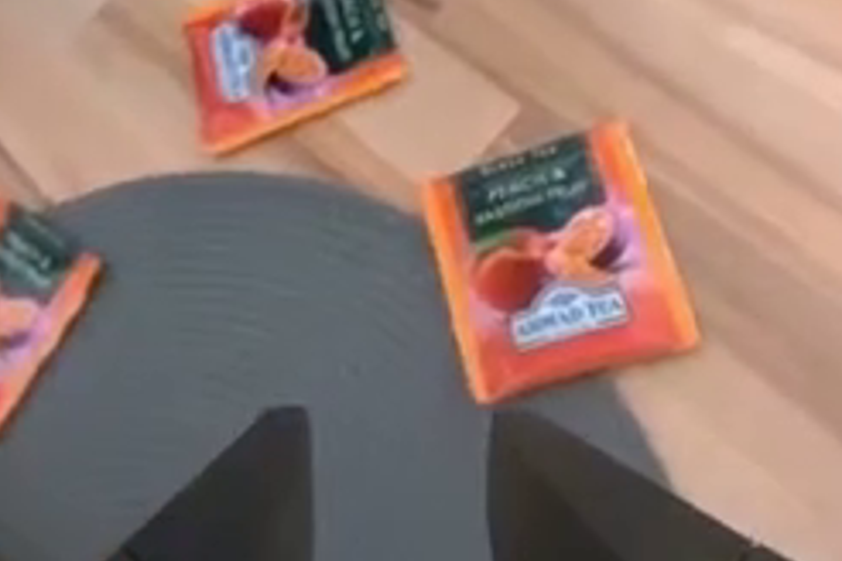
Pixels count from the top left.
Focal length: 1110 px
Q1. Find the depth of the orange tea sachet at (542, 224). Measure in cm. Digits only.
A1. 33.3

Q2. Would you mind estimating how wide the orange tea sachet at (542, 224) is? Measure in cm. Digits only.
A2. 6.5

